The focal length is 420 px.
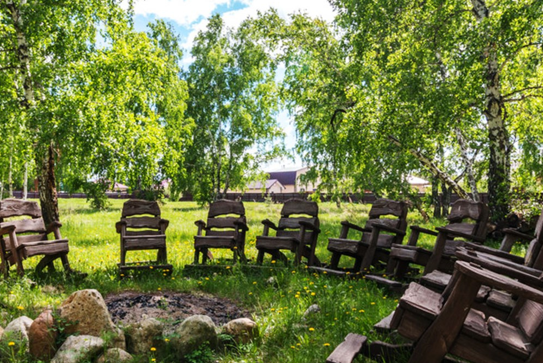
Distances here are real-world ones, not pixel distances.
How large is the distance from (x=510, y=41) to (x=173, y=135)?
15136 millimetres

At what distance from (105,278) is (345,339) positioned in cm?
455

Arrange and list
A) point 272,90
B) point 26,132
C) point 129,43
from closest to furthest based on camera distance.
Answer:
point 26,132 < point 129,43 < point 272,90

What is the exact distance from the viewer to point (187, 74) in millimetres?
27811

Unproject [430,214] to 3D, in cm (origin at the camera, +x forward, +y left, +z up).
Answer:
(2236, -811, -178)

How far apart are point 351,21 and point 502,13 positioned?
4.29 metres

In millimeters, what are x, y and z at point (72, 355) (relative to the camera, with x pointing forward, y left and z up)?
(3461, 1759, -1532)

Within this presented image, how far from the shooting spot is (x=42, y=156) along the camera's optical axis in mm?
10842

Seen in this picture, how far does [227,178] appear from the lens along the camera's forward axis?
89.7ft

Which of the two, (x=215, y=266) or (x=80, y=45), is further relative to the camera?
(x=80, y=45)

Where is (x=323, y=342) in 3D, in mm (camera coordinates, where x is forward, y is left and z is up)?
(4018, -499, -1573)

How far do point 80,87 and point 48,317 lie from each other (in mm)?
8931

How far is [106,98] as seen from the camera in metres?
11.4

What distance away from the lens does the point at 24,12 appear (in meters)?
10.5

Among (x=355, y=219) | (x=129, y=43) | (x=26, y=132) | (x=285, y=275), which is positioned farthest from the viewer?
(x=355, y=219)

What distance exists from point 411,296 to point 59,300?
4.62m

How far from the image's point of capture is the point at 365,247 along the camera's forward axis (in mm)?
6862

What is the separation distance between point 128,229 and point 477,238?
6.51m

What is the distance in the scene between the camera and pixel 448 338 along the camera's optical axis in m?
2.73

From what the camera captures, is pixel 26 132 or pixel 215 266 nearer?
pixel 215 266

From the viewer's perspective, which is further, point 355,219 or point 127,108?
point 355,219

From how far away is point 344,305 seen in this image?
4912 mm

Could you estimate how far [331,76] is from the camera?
13624 millimetres
